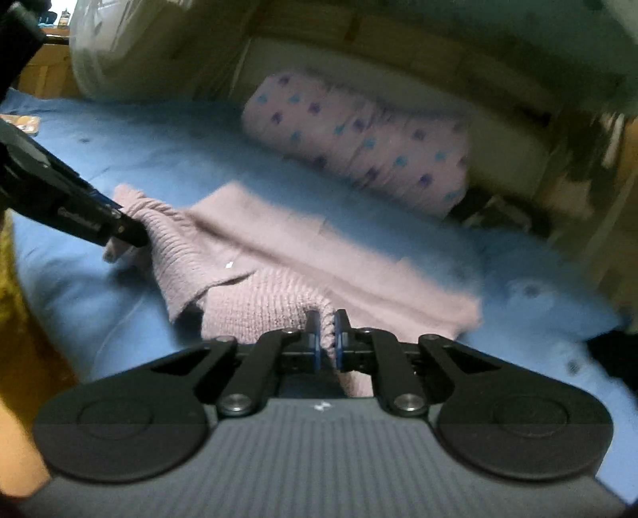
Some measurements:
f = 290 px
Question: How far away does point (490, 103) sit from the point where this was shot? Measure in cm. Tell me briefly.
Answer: Around 116.8 cm.

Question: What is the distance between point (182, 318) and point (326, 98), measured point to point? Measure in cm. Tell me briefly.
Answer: I get 99.4 cm.

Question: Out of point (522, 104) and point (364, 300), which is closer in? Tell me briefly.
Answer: It's point (364, 300).

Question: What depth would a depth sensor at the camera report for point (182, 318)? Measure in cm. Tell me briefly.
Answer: 21.0 cm.

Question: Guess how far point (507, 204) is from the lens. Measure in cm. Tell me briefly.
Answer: It's 117.3 cm away.

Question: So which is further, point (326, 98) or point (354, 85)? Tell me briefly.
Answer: Point (354, 85) is further away.

